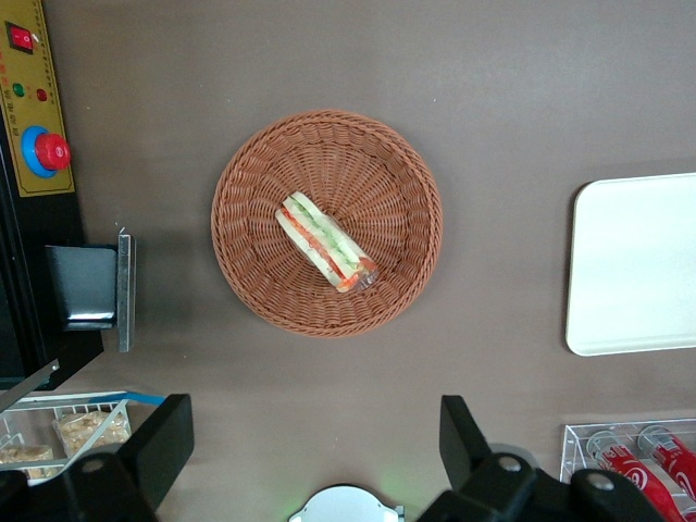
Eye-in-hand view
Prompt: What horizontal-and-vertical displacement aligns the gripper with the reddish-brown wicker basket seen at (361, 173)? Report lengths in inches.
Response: 1.1 inches right / 4.2 inches up

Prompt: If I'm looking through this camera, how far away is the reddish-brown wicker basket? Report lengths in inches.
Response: around 21.9 inches

